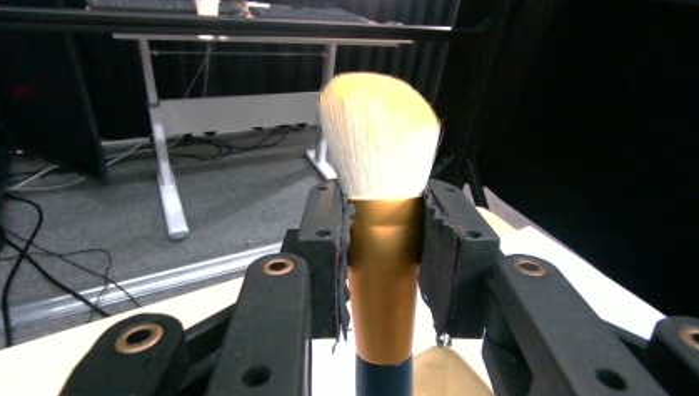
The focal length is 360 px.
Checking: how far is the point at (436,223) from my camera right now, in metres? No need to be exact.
Around 0.08 m.
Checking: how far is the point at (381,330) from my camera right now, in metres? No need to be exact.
Around 0.10 m.
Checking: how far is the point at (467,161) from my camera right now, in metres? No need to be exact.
Around 1.54 m.
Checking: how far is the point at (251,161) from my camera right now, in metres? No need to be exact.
Around 1.93 m.
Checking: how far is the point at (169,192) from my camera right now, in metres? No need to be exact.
Around 1.53 m.
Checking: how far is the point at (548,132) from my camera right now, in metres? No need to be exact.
Around 1.27 m.
